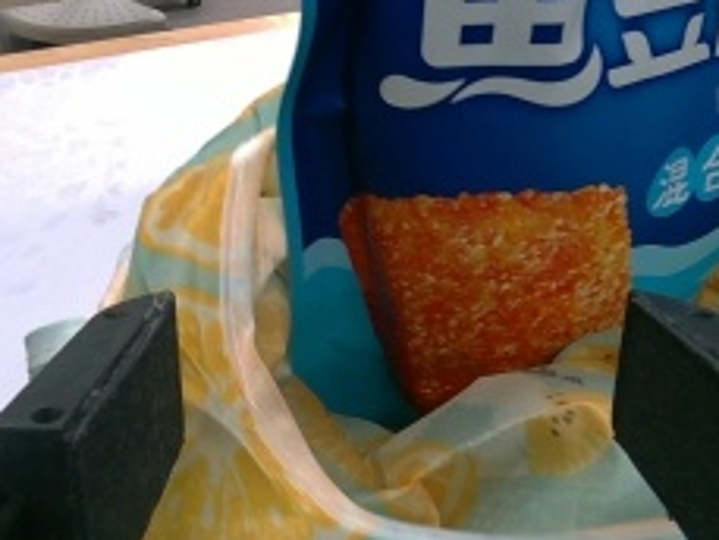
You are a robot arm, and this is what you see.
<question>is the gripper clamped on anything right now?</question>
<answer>doesn't look like it, jaws are open</answer>
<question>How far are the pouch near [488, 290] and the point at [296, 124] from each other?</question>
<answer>64 mm</answer>
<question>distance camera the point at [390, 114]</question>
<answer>147 mm</answer>
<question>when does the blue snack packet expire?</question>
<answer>can't tell from the photo</answer>
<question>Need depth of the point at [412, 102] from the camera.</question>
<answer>146 mm</answer>
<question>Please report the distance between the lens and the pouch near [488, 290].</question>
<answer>171 mm</answer>
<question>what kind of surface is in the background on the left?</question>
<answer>It's a white tabletop with a light brown edge.</answer>
